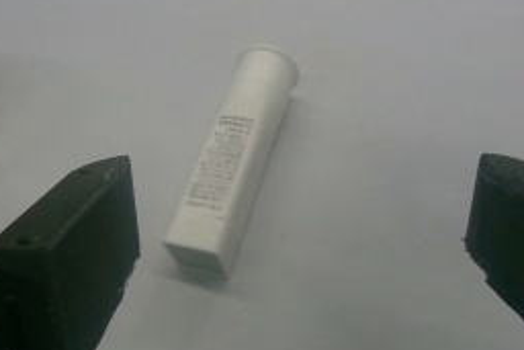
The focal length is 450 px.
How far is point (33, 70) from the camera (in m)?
0.218
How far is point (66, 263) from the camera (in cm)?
6.9
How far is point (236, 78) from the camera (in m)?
0.174
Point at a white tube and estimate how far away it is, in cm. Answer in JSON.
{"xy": [207, 228], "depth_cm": 13.8}
